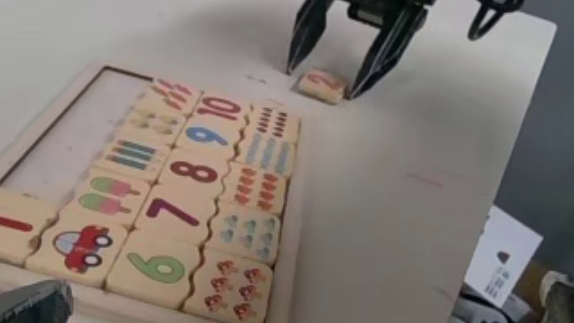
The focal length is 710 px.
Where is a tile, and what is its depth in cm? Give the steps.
Pixel: (155, 268)
Edge pixels: (119, 258), (189, 279)
Size in pixels = √((189 - 119)² + (279 - 258)²) = 73 px
True size ≈ 2.6 cm
Depth = focal length · true size / size in pixels = 710 · 2.6 / 73 = 25.3 cm
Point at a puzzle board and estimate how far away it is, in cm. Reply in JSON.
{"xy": [149, 191], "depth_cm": 29.6}
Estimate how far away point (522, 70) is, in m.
0.573
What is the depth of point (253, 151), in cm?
34.3
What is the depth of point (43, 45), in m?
0.393
